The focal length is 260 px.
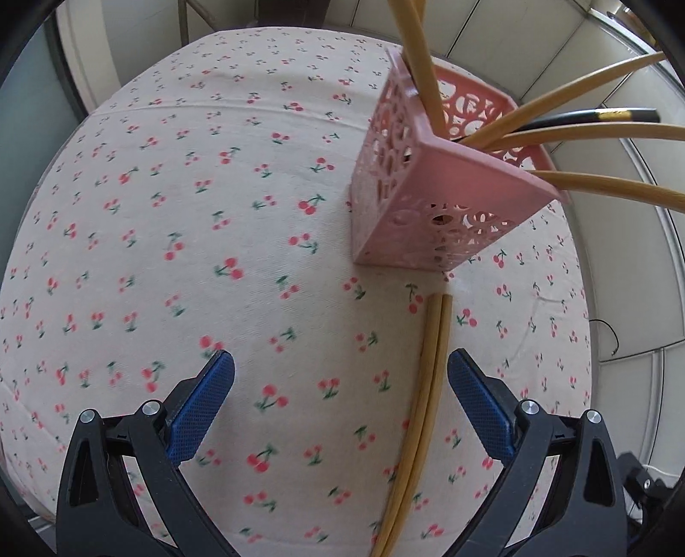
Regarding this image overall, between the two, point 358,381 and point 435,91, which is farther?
point 358,381

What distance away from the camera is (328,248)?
0.16 metres

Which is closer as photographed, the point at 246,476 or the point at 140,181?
the point at 246,476

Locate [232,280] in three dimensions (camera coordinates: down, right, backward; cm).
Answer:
(0.0, -6.1, -14.0)

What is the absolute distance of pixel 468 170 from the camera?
7.2 centimetres

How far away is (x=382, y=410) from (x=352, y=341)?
44 mm

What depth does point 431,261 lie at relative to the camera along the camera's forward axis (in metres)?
0.15

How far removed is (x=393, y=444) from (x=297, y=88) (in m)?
0.29

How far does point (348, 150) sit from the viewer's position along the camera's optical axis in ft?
0.61

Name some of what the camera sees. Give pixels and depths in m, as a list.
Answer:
- cherry-print tablecloth (213,214): 0.149 m
- pink perforated square holder (397,193): 0.091 m

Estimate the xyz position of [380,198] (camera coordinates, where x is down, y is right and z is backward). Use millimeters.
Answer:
(-35, 17, -110)

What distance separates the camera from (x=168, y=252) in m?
0.14

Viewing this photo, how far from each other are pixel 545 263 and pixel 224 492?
1.019 feet

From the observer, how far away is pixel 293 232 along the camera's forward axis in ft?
0.51

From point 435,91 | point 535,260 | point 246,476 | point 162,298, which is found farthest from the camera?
point 535,260

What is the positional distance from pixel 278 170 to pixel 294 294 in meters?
0.09

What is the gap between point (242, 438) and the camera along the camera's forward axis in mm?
114

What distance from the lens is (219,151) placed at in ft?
0.54
